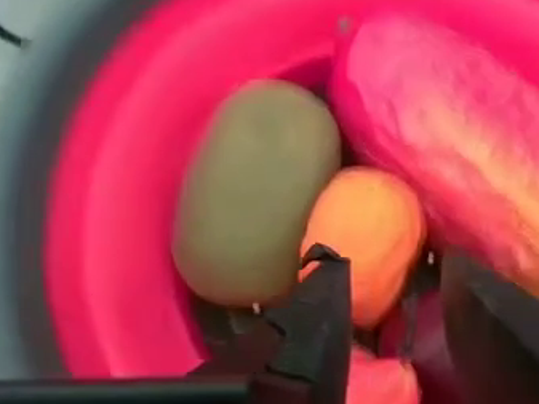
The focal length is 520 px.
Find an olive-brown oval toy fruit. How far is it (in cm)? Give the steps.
Pixel: (264, 166)
Endpoints: (212, 300), (295, 86)
Apparent span = √((295 − 212)² + (300 − 86)²) = 230 px
Real span ≈ 6.9 cm
Distance from the camera = focal length × real span / apparent span = 520 × 6.9 / 230 = 15.6 cm
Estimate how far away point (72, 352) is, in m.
0.111
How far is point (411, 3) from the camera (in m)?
0.173
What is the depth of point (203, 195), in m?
0.145
